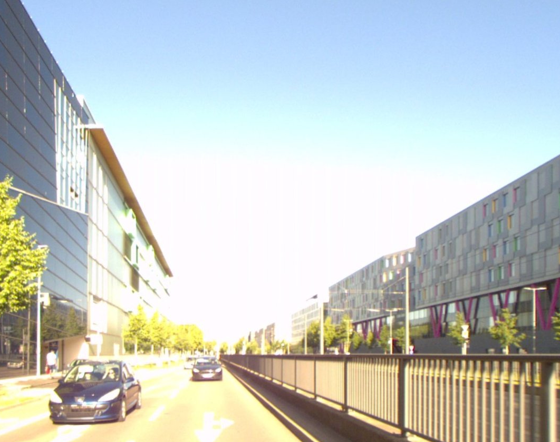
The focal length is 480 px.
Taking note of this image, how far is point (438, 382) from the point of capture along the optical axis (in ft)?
15.9

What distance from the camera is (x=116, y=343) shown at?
5393cm

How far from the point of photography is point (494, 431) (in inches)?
154

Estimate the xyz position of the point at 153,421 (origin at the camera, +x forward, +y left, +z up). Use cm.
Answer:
(1095, 315, -491)

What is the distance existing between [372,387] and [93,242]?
43641 millimetres

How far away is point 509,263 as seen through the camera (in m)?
81.5

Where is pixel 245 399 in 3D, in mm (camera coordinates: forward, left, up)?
(16332, 1226, -6265)

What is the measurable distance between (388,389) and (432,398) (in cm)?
122

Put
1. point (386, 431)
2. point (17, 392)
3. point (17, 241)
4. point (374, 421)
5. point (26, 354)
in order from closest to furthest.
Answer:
point (386, 431)
point (374, 421)
point (17, 241)
point (17, 392)
point (26, 354)

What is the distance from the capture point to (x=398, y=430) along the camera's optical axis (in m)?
5.68

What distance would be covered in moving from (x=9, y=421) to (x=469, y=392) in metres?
11.7

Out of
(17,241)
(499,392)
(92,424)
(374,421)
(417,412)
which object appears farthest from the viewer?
(17,241)

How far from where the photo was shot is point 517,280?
257 feet

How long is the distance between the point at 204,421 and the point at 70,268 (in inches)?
1221

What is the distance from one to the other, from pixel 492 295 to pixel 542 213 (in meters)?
16.1

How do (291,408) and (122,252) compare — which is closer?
(291,408)

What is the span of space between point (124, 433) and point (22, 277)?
751 cm

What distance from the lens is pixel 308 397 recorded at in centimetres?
1088

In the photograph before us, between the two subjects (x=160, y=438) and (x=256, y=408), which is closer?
(x=160, y=438)

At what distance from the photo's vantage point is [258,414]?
40.4 ft

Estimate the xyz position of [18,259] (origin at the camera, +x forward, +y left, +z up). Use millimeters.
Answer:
(14586, 8412, -1101)

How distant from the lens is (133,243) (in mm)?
69238

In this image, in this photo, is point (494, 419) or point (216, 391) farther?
point (216, 391)
